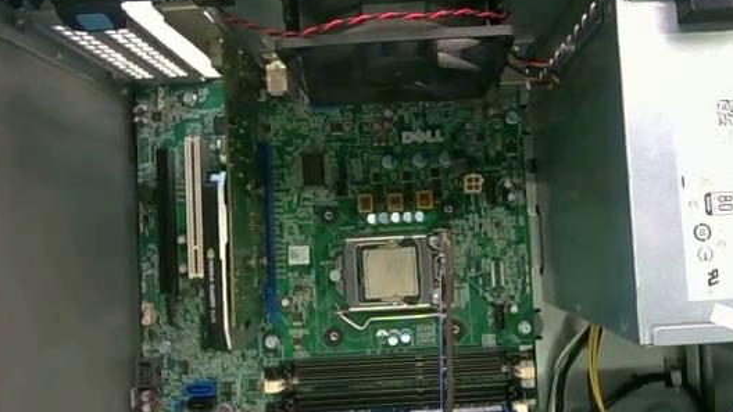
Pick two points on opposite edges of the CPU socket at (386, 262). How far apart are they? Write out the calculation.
True span ≈ 4.3 cm
Edge pixels: (385, 237), (389, 308)
Span in the image = √((389 - 385)² + (308 - 237)²) = 71 px
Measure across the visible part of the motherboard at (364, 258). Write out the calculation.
True span ≈ 24.1 cm
Edge pixels: (142, 260), (529, 257)
Span in the image = √((529 - 142)² + (260 - 257)²) = 387 px
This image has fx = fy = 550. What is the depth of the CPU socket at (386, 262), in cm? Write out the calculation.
Depth = focal length × true span / span in the image = 550 × 4.3 / 71 = 33.3 cm
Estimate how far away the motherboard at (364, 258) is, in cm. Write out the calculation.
Depth = focal length × true span / span in the image = 550 × 24.1 / 387 = 34.3 cm
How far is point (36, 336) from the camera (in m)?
0.251
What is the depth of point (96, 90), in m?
0.312
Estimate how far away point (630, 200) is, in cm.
20.5
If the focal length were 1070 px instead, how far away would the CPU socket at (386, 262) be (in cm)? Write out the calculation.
Depth = focal length × true span / span in the image = 1070 × 4.3 / 71 = 64.8 cm
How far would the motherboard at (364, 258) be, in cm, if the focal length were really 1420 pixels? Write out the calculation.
Depth = focal length × true span / span in the image = 1420 × 24.1 / 387 = 88.4 cm
